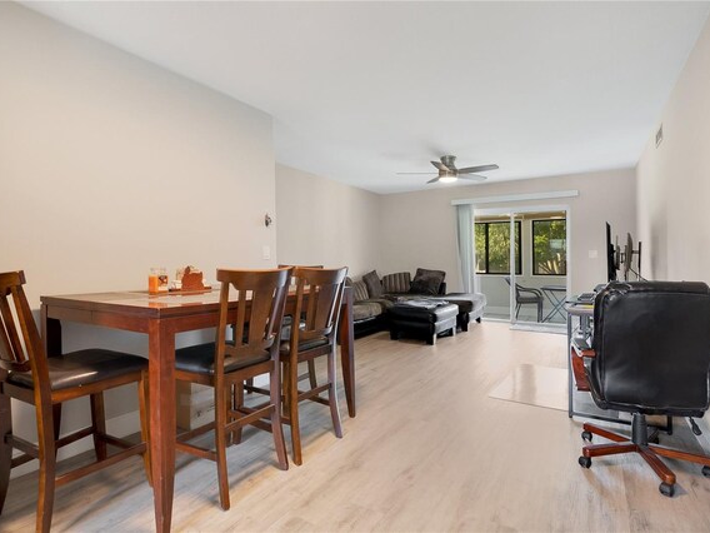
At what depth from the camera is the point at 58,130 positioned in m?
2.25

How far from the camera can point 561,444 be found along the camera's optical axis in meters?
2.29

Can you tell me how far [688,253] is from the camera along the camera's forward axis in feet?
8.18

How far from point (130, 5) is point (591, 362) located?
296cm

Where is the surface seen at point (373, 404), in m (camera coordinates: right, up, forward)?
(0.14, -1.03, 3.00)

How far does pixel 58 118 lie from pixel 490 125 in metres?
3.40

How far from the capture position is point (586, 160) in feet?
17.2

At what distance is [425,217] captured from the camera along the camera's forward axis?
743cm

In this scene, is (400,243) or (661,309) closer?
(661,309)

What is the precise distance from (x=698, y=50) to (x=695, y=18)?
265mm

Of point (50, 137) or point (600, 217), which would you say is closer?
point (50, 137)

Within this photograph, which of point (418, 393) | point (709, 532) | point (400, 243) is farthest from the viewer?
point (400, 243)

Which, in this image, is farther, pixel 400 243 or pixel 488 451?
pixel 400 243

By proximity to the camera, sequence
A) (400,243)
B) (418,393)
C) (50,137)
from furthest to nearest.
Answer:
(400,243), (418,393), (50,137)

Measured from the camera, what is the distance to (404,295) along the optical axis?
6.54 metres

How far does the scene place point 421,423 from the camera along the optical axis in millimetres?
2640

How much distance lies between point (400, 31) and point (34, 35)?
6.38 ft

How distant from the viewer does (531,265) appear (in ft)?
22.5

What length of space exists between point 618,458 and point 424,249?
5.55 metres

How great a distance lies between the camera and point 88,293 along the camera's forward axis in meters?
2.34

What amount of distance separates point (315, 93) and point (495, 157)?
2.82 metres

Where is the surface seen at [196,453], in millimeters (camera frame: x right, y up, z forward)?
(-703, -835, 1820)

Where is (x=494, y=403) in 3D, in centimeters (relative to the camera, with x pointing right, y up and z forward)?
(105, -103, 298)
